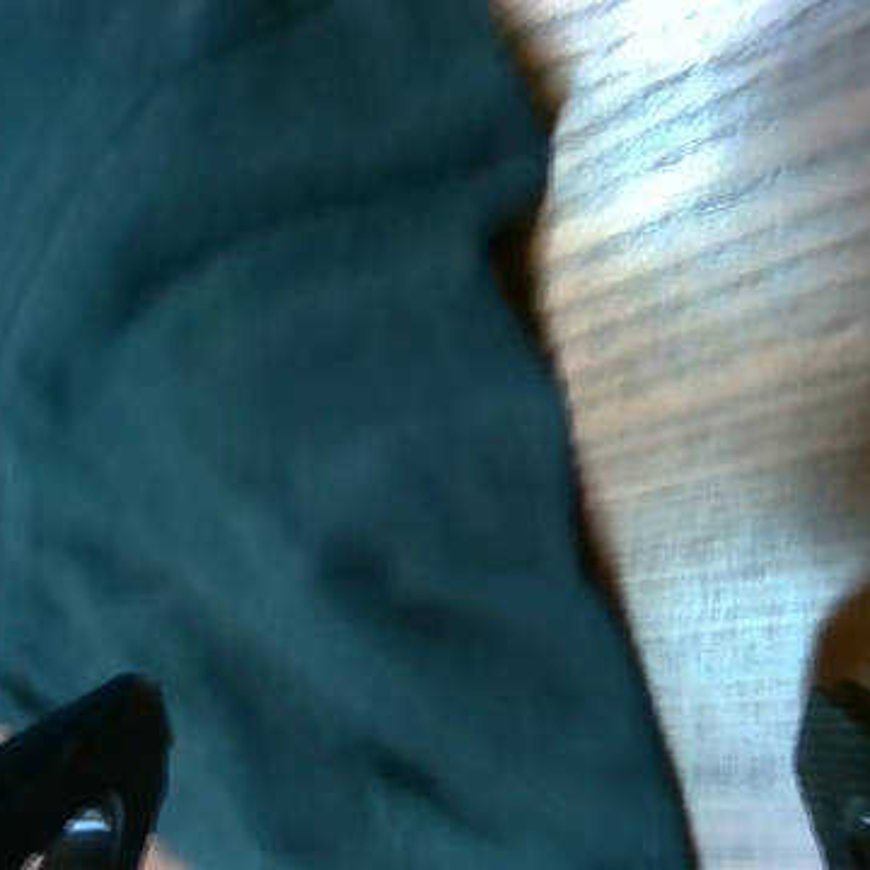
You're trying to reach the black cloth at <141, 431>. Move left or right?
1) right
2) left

2)

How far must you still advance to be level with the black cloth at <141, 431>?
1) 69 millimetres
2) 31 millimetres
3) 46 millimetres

3)

